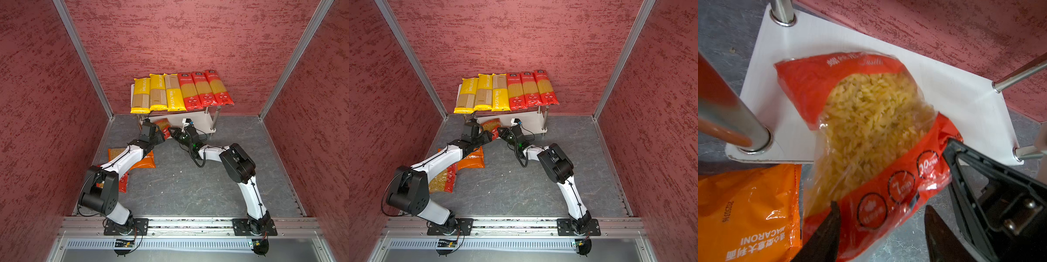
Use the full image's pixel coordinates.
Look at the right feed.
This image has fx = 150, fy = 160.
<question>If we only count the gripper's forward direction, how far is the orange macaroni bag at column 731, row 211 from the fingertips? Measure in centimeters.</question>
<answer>around 3.1 cm</answer>
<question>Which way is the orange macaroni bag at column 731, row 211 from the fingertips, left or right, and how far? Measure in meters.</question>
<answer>left 0.138 m</answer>
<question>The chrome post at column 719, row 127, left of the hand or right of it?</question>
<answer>left</answer>
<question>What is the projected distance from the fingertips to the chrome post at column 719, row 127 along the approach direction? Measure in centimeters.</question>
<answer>around 1.9 cm</answer>
